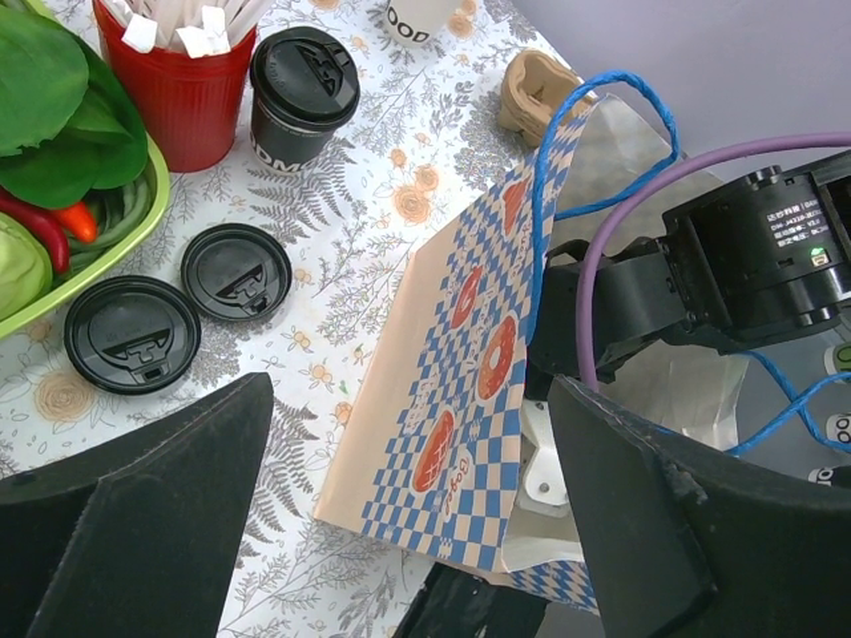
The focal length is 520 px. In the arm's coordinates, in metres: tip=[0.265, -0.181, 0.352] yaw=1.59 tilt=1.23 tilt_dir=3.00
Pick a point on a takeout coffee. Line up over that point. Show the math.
Takeout coffee: at (306, 85)
Spot straight below the gripper: (245, 456)
Gap right in the picture ≈ -0.001 m
Gap up in the picture ≈ 0.279 m
Picture right, in the arm's axes = (cos(yaw), sin(yaw)) = (cos(1.59), sin(1.59)) = (-0.019, 1.000)
Picture up, in the arm's axes = (-sin(yaw), cos(yaw)) = (-1.000, -0.019)
Move = gap right * picture right + gap up * picture up = -0.001 * (-0.019, 1.000) + 0.279 * (-1.000, -0.019) = (-0.279, -0.006) m
Goal = tip + move = (0.265, -0.181) + (-0.279, -0.006) = (-0.014, -0.187) m
Length of the move = sqrt((-0.279)^2 + (-0.006)^2) = 0.279 m
Lined up to begin with (within 0.02 m)? 0.279 >= 0.02, so no
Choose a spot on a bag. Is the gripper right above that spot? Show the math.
Bag: at (456, 386)
Spot straight below the gripper: (245, 456)
Gap right in the picture ≈ 0.087 m
Gap up in the picture ≈ 0.030 m
Picture right, in the arm's axes = (cos(yaw), sin(yaw)) = (cos(1.59), sin(1.59)) = (-0.019, 1.000)
Picture up, in the arm's axes = (-sin(yaw), cos(yaw)) = (-1.000, -0.019)
Move = gap right * picture right + gap up * picture up = 0.087 * (-0.019, 1.000) + 0.030 * (-1.000, -0.019) = (-0.032, 0.086) m
Goal = tip + move = (0.265, -0.181) + (-0.032, 0.086) = (0.233, -0.095) m
Length of the move = sqrt((-0.032)^2 + 0.086^2) = 0.092 m
Lined up (within 0.02 m)? 0.092 >= 0.02, so no
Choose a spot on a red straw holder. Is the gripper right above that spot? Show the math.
Red straw holder: at (188, 99)
Spot straight below the gripper: (245, 456)
Gap right in the picture ≈ -0.083 m
Gap up in the picture ≈ 0.243 m
Picture right, in the arm's axes = (cos(yaw), sin(yaw)) = (cos(1.59), sin(1.59)) = (-0.019, 1.000)
Picture up, in the arm's axes = (-sin(yaw), cos(yaw)) = (-1.000, -0.019)
Move = gap right * picture right + gap up * picture up = -0.083 * (-0.019, 1.000) + 0.243 * (-1.000, -0.019) = (-0.241, -0.088) m
Goal = tip + move = (0.265, -0.181) + (-0.241, -0.088) = (0.024, -0.269) m
Length of the move = sqrt((-0.241)^2 + (-0.088)^2) = 0.257 m
Lined up (within 0.02 m)? 0.257 >= 0.02, so no
